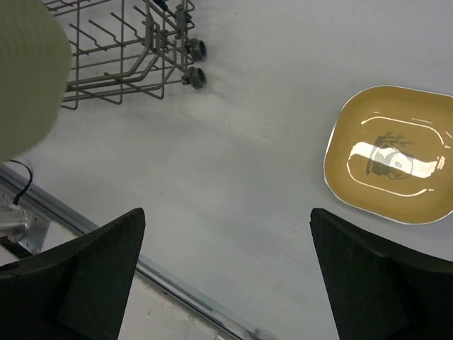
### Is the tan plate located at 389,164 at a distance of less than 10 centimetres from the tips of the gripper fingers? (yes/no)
no

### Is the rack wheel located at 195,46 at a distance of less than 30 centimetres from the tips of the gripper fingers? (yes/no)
no

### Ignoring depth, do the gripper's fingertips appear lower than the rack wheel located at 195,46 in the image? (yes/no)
yes

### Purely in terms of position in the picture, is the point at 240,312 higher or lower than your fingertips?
lower

